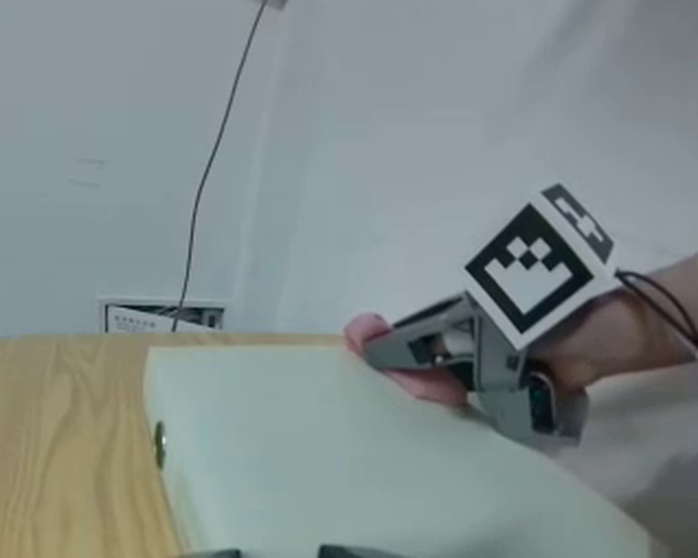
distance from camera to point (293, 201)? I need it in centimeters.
It's 79.4 cm away.
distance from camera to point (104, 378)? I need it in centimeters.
It's 24.9 cm away.
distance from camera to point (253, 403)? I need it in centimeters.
It's 15.7 cm away.
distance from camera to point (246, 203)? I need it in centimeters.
It's 75.8 cm away.
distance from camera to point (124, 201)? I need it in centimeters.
It's 61.1 cm away.
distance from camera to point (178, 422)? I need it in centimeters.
It's 12.7 cm away.
